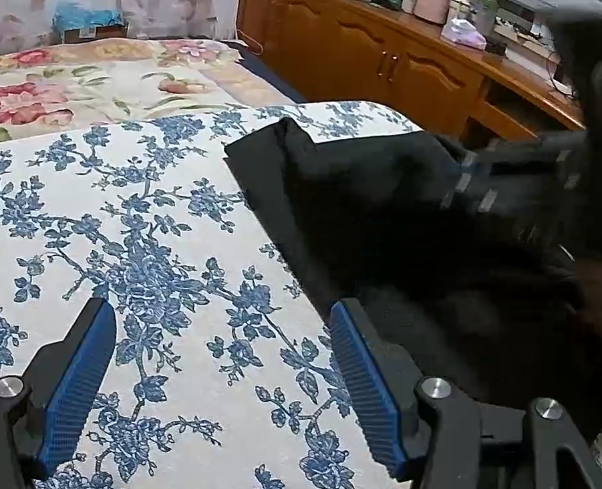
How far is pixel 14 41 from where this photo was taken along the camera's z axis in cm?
127.4

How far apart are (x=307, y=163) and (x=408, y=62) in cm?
115.2

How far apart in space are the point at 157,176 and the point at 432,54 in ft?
3.882

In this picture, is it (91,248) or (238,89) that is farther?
(238,89)

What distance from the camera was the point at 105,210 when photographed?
228 mm

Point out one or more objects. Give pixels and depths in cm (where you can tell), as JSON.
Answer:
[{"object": "wooden cabinet", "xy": [367, 51], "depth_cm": 136.2}, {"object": "blue-flowered bed cover", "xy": [126, 238], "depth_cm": 21.7}, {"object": "pink-flowered blanket", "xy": [73, 91], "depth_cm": 83.5}, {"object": "black garment", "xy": [373, 211]}]

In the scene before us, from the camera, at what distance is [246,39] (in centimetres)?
186.5

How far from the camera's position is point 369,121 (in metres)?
0.412

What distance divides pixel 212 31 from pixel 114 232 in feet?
6.289

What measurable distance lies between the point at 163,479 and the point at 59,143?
0.825 feet

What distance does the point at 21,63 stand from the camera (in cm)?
89.1

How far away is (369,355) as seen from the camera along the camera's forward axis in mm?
94

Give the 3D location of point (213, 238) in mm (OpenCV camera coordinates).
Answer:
(-51, -3, 236)

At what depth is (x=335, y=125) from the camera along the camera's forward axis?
384 mm

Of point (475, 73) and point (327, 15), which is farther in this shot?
point (327, 15)

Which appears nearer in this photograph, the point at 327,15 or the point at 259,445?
the point at 259,445

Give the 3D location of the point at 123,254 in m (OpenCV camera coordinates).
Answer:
(-0.095, 0.007, 0.208)

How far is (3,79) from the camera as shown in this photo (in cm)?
80.7
